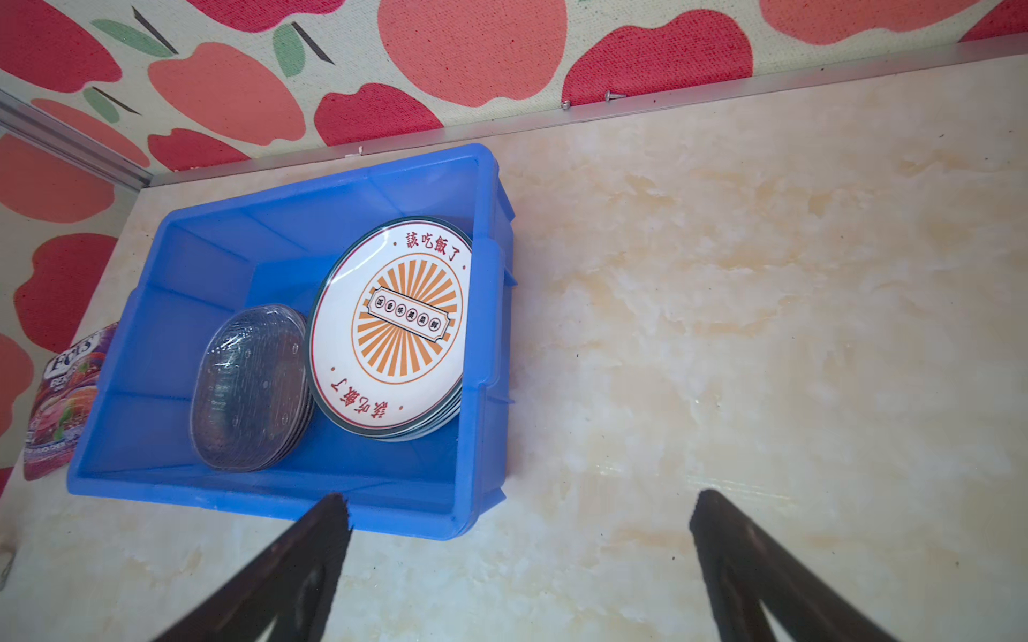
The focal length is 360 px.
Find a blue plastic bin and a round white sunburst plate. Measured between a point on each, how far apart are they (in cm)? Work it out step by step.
Blue plastic bin: pixel (241, 252), depth ≈ 40.4 cm
Round white sunburst plate: pixel (391, 306), depth ≈ 32.3 cm
Offset in the image plane ≈ 20.7 cm
Depth offset = 40.4 - 32.3 = 8.1 cm
Distance = sqrt(offset in the image plane^2 + depth offset^2) = sqrt(20.7^2 + 8.1^2) = 22.2 cm
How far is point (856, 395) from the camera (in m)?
0.235
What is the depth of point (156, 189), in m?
0.573
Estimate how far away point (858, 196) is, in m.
0.270
